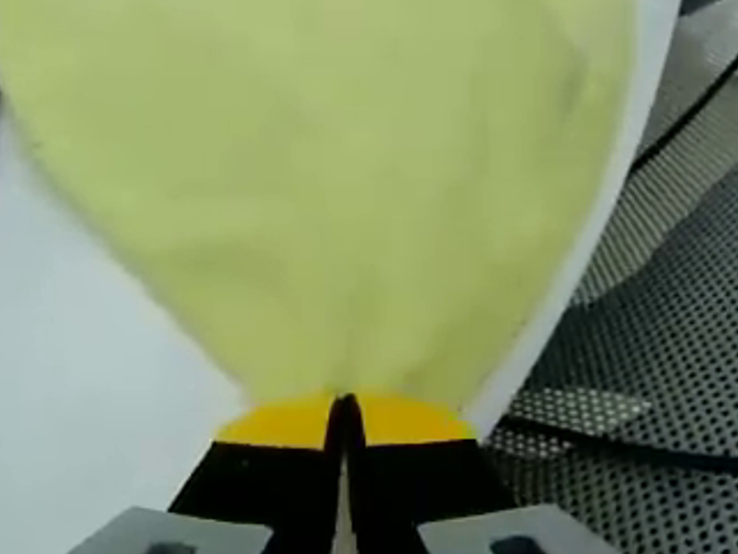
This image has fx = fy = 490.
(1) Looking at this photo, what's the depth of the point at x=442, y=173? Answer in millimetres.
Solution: roughly 150 millimetres
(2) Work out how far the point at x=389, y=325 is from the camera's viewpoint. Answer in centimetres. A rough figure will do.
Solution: roughly 14 centimetres
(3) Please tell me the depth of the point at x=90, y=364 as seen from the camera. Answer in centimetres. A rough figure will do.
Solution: roughly 12 centimetres
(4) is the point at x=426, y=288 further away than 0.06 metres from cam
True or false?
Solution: true
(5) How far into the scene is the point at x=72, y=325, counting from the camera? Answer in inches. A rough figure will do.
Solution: roughly 5 inches
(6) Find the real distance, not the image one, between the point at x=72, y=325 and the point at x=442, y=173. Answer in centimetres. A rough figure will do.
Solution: roughly 12 centimetres
